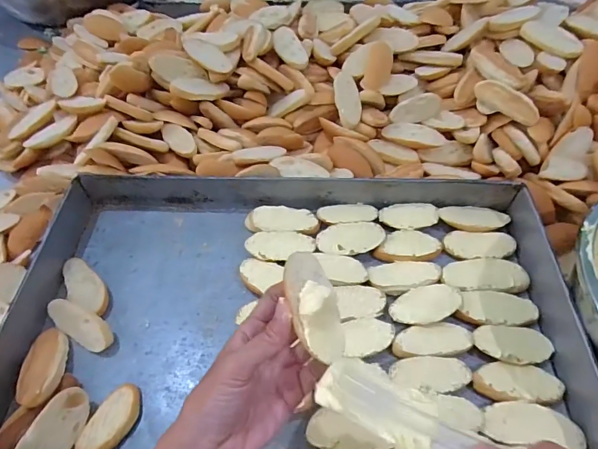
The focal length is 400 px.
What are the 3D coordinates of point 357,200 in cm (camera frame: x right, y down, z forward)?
(7.9, -3.2, 55.8)

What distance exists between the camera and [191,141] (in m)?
0.596

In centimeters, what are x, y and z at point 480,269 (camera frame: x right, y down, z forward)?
(22.2, 5.6, 50.4)

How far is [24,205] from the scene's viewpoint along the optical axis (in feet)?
1.788

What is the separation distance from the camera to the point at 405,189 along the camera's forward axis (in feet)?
1.795

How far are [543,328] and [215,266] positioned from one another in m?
0.397

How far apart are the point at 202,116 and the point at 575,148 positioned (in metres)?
0.535

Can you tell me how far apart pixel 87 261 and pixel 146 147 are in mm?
182

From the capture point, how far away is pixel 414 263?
511 mm

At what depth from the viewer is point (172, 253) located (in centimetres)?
54.2

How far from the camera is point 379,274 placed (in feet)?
1.645

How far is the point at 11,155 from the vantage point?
0.591m

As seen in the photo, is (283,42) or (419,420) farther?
(283,42)

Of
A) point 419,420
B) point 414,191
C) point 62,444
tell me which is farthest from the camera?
point 414,191

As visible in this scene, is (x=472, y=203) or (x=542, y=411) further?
(x=472, y=203)

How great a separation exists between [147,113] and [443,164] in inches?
17.56

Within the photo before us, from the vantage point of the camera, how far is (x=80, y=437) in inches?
15.66

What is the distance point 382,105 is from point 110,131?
1.337 ft

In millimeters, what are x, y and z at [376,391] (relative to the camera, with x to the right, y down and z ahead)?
(50, 108, 262)

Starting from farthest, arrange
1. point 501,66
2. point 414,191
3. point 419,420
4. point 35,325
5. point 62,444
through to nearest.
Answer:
point 501,66, point 414,191, point 35,325, point 62,444, point 419,420

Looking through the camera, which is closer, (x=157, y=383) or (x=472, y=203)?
(x=157, y=383)

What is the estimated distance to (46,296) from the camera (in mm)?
478

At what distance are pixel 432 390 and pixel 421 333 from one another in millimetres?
62
